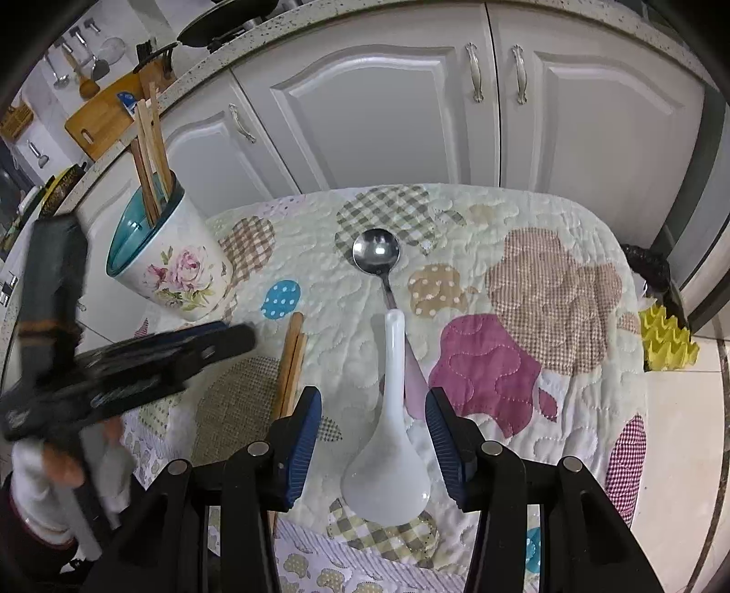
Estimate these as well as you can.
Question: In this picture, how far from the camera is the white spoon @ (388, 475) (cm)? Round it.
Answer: 16

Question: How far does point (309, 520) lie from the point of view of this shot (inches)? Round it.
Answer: 6

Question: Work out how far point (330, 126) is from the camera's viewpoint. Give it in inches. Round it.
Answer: 17

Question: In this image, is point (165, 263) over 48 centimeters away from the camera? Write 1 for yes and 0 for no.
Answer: 0

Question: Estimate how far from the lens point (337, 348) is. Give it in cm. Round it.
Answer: 21

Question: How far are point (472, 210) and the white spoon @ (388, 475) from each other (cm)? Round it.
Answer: 23

